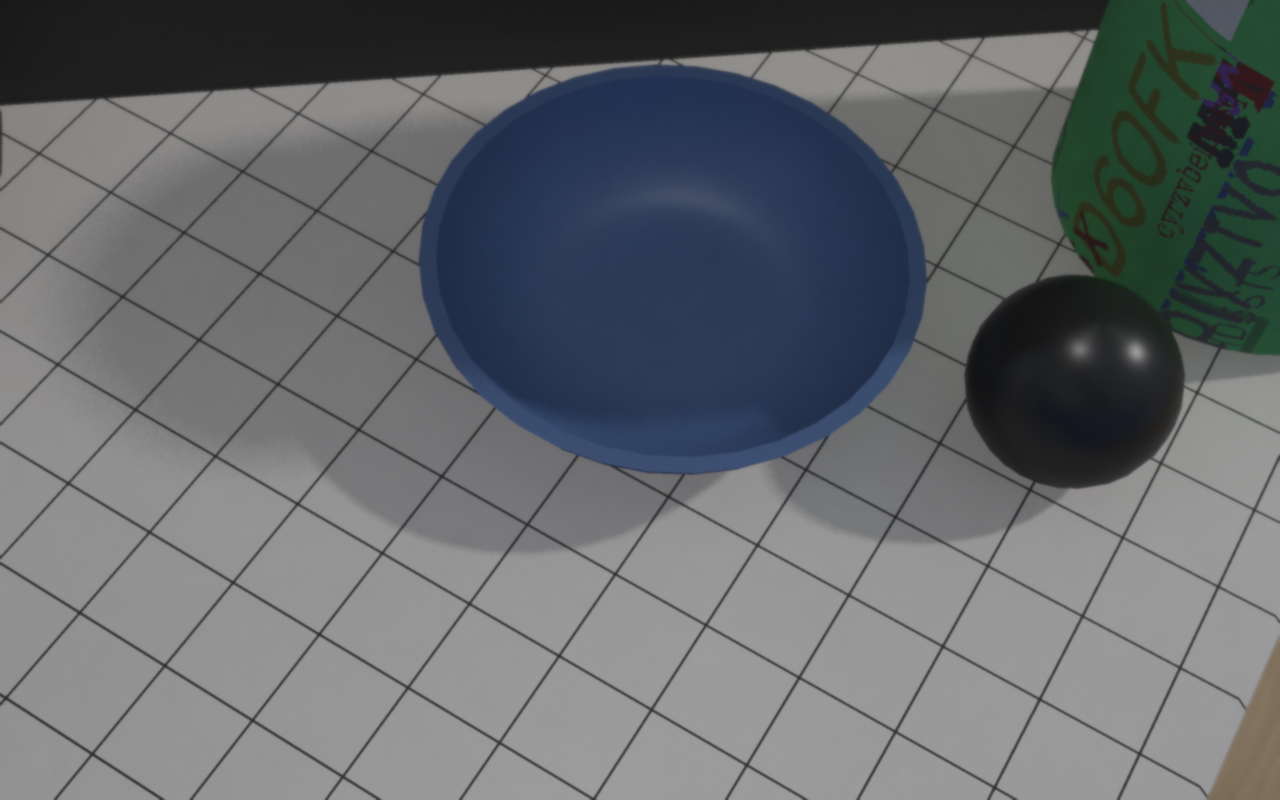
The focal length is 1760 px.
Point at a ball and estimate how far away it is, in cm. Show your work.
Position in the image: (1074, 381)
Edges: (984, 441), (1165, 320)
Apparent size = √((1165 − 984)² + (441 − 320)²) = 218 px
True size ≈ 3.5 cm
Distance = focal length × true size / apparent size = 1760 × 3.5 / 218 = 28.3 cm
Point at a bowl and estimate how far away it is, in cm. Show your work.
Position in the image: (672, 269)
Edges: (419, 258), (926, 280)
Apparent size = √((926 − 419)² + (280 − 258)²) = 507 px
True size ≈ 8.8 cm
Distance = focal length × true size / apparent size = 1760 × 8.8 / 507 = 30.5 cm
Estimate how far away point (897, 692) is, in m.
0.287
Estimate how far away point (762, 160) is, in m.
0.331
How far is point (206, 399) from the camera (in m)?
0.311
